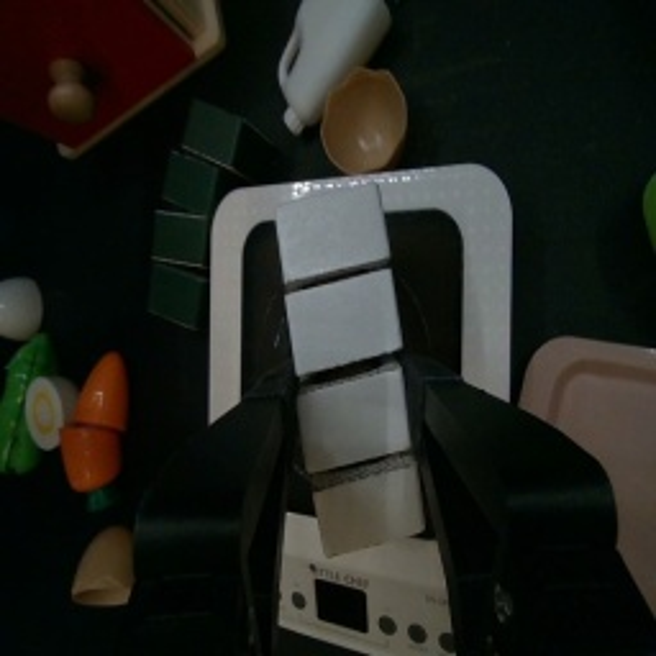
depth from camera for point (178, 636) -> 65 millimeters
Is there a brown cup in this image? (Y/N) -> Y
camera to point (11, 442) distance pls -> 327 millimeters
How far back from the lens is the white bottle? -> 212 millimeters
